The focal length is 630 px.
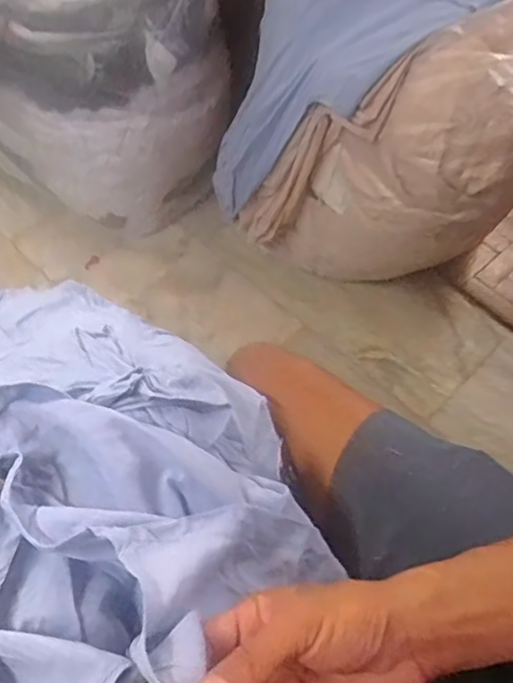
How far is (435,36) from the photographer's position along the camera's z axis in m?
0.917

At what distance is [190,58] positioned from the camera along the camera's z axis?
112.3 centimetres

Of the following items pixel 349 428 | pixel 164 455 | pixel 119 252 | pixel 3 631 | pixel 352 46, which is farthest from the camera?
pixel 119 252

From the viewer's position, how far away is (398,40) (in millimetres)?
941

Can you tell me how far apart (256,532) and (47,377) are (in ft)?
0.721

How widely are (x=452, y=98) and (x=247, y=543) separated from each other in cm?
74.7

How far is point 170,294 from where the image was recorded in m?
1.301

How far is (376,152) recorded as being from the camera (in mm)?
1009

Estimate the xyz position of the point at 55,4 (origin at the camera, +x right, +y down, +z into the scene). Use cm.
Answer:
(-32.1, -53.6, 101.8)

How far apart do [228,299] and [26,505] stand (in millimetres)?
925

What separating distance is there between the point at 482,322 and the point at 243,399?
87.4cm

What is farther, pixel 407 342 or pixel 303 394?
pixel 407 342

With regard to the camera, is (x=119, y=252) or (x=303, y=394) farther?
(x=119, y=252)

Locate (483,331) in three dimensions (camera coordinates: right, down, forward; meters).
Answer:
(0.449, -0.017, 1.297)

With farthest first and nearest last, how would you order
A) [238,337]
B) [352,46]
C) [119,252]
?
[119,252]
[238,337]
[352,46]

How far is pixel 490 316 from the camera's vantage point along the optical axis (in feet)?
4.327

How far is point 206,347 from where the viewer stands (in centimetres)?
122.6

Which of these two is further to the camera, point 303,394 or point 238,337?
point 238,337

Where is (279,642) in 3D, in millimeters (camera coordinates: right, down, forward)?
(11, 153, 315)

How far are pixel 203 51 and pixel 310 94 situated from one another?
246 mm

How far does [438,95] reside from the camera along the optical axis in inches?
36.95

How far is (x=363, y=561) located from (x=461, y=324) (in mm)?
855

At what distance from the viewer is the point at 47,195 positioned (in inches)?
54.48
